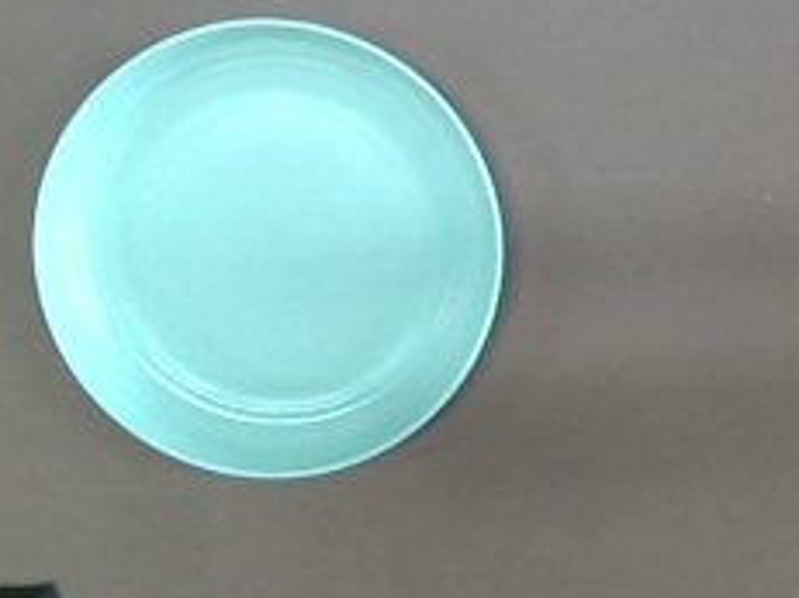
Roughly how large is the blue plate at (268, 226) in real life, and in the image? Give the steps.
Actual size ≈ 19.7 cm
Edge pixels: (36, 248), (499, 248)
Apparent size = 499 − 36 = 463 px
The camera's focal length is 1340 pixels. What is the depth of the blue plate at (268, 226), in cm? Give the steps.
Depth = focal length × actual size ÷ apparent size = 1340 × 19.7 ÷ 463 = 57.0 cm
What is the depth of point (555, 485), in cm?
60.4
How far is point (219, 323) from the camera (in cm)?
58.9
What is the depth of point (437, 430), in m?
0.60
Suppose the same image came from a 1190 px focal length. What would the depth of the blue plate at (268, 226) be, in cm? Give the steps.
Depth = focal length × actual size ÷ apparent size = 1190 × 19.7 ÷ 463 = 50.6 cm
